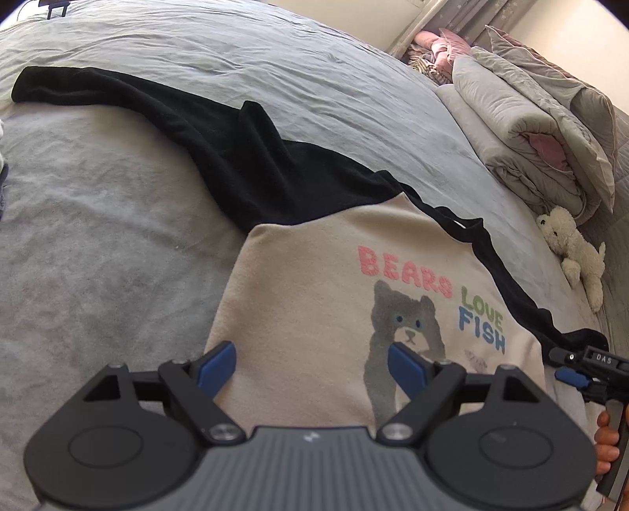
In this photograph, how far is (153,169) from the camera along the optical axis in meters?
0.202

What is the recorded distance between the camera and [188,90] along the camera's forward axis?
281 millimetres

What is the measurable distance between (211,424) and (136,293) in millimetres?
123

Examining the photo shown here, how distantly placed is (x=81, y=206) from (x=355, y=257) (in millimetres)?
216

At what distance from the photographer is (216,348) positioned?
0.126 meters

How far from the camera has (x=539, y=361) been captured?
0.266 m

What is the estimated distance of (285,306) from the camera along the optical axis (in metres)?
0.186

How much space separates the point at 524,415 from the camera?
0.183 feet

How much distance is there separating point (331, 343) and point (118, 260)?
14.8cm

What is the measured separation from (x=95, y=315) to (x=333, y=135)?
333 mm

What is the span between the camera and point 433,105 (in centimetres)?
77.4

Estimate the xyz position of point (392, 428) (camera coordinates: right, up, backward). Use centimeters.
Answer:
(2.0, -3.6, -6.2)

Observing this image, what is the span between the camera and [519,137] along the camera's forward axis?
21.81 inches

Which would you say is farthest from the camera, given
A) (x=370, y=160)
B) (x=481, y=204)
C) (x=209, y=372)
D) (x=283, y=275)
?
(x=481, y=204)

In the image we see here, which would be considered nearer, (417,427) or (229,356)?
(417,427)

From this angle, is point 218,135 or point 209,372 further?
point 218,135

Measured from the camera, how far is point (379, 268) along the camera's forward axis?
0.243m

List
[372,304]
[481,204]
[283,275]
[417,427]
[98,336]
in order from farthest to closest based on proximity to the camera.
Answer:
1. [481,204]
2. [372,304]
3. [283,275]
4. [98,336]
5. [417,427]

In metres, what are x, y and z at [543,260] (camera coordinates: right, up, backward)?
(0.513, 0.037, -0.497)

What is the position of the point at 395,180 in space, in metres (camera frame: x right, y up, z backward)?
(0.096, 0.109, -0.310)

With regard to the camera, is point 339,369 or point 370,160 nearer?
point 339,369

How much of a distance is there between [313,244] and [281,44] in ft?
2.027
